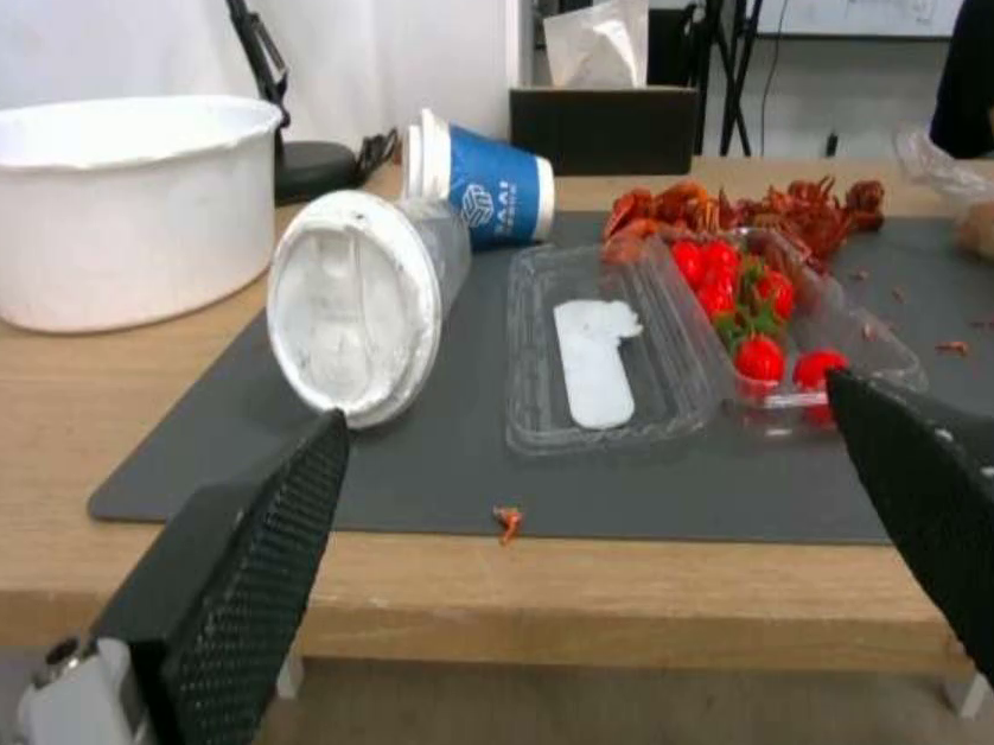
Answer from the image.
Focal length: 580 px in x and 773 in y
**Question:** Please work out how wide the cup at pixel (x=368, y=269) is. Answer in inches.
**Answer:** 3.3

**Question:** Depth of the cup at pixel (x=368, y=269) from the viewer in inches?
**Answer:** 10.9

